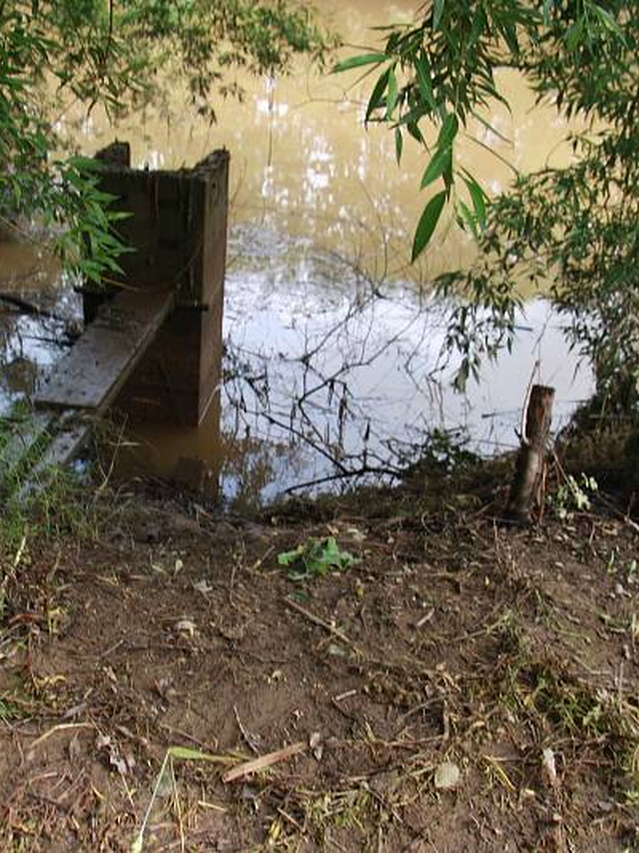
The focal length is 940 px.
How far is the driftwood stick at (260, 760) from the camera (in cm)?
230.5
